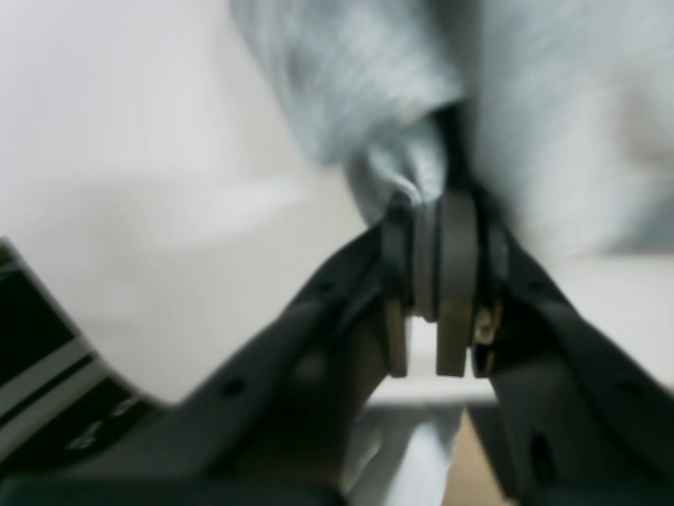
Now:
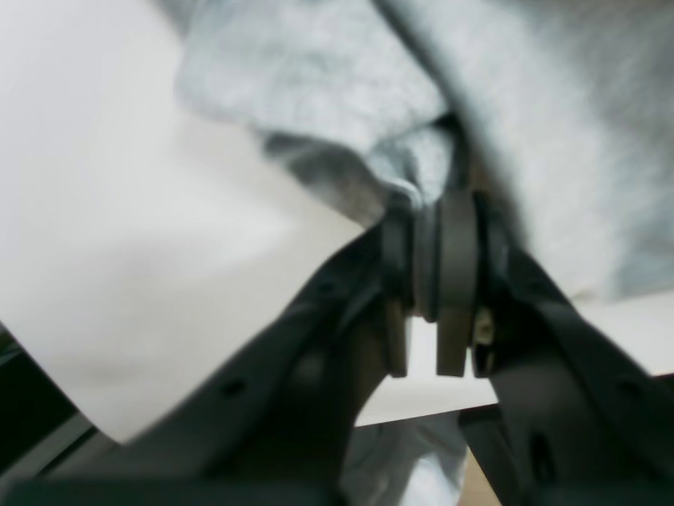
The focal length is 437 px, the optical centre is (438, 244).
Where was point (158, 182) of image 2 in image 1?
[215, 94]
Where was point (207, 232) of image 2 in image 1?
[269, 162]
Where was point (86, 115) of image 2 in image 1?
[133, 3]
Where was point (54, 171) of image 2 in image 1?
[84, 72]
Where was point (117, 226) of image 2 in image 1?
[155, 146]
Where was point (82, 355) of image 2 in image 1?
[94, 292]
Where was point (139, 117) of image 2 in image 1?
[203, 9]
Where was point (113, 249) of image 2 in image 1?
[146, 173]
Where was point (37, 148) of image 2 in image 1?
[65, 42]
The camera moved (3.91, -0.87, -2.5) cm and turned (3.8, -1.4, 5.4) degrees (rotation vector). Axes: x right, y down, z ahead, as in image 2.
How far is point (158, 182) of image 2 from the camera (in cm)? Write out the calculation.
Same point in image 1: (215, 94)
Lens distortion: small
With the camera's turn undone = (215, 94) rotated by (-3.8, 1.4, -5.4) degrees = (221, 148)
Shift in x = 221 - 158 = 63 px
Pixels from centre = 221 - 438 = -217 px
Depth = (focal length × move right - pixels from centre × move ahead) / shift = (437 × 3.91 - (-217) × (-2.5)) / 63 = (1708.67 - 542.5) / 63 = 1166.17 / 63 = 18.5 cm
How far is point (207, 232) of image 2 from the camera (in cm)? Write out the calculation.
Same point in image 1: (269, 162)
Lens distortion: small
With the camera's turn undone = (269, 162) rotated by (-3.8, 1.4, -5.4) degrees = (277, 208)
Shift in x = 277 - 207 = 70 px
Pixels from centre = 277 - 438 = -161 px
Depth = (focal length × move right - pixels from centre × move ahead) / shift = (437 × 3.91 - (-161) × (-2.5)) / 70 = (1708.67 - 402.5) / 70 = 1306.17 / 70 = 18.7 cm
